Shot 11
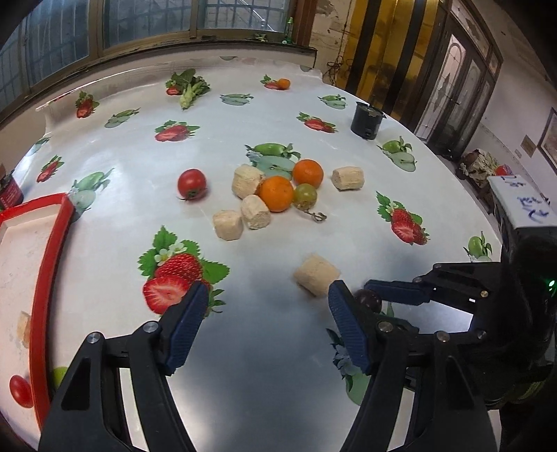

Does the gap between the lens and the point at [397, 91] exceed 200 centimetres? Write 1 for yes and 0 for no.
0

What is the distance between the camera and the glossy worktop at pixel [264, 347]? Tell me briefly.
13.8 centimetres.

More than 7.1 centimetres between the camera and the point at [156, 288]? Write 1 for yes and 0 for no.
1

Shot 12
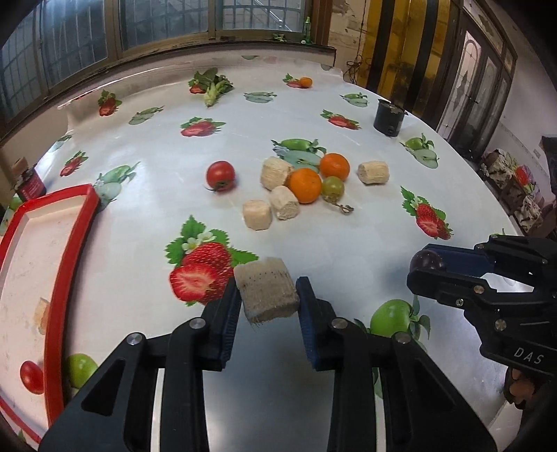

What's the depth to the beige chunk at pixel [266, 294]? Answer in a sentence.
I'd estimate 10.5 centimetres.

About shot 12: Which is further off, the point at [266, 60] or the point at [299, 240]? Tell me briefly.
Farther: the point at [266, 60]

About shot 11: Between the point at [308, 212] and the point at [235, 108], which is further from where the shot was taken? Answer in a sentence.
That would be the point at [235, 108].

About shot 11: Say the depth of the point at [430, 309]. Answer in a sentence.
It's about 16.5 centimetres away.

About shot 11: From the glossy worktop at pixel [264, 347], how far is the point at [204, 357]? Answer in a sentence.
It comes to 4.4 centimetres.

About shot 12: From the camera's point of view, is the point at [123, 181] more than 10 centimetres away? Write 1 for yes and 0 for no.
1

